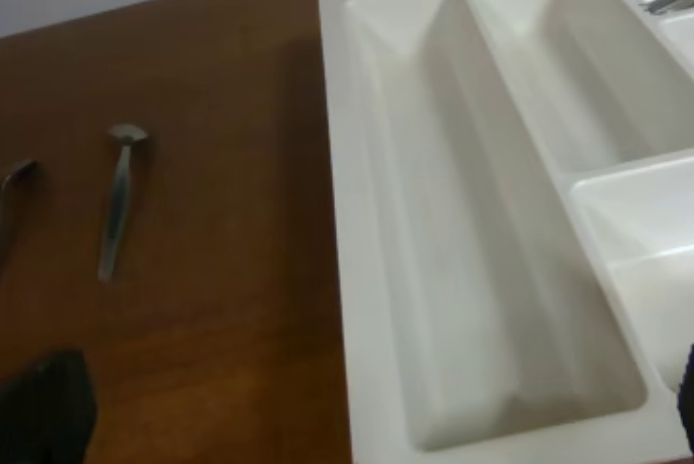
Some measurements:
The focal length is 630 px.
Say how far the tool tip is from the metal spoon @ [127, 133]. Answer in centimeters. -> Close to 38.0 cm.
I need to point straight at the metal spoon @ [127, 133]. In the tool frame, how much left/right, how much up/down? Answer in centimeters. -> Go 18.2 cm left and 10.2 cm down.
